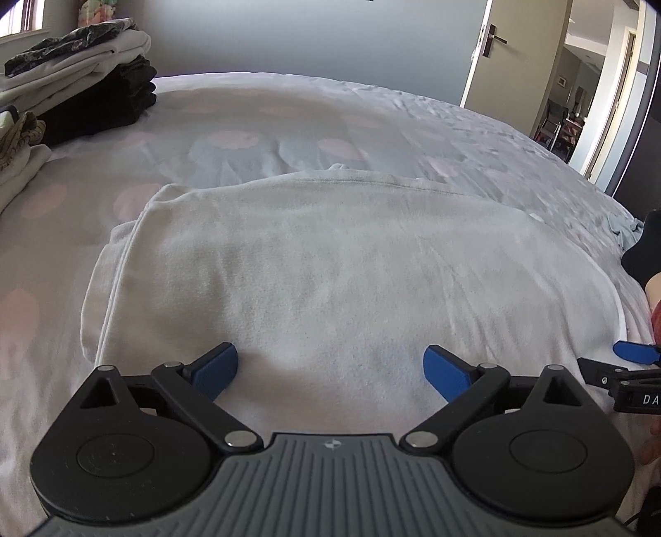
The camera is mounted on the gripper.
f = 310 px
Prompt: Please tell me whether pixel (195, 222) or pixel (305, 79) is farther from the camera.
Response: pixel (305, 79)

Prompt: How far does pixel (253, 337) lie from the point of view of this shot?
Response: 13.3 centimetres

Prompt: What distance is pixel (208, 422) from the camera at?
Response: 6.4 centimetres

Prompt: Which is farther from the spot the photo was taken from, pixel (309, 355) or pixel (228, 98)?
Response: pixel (228, 98)

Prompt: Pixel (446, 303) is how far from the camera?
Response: 16.7 centimetres

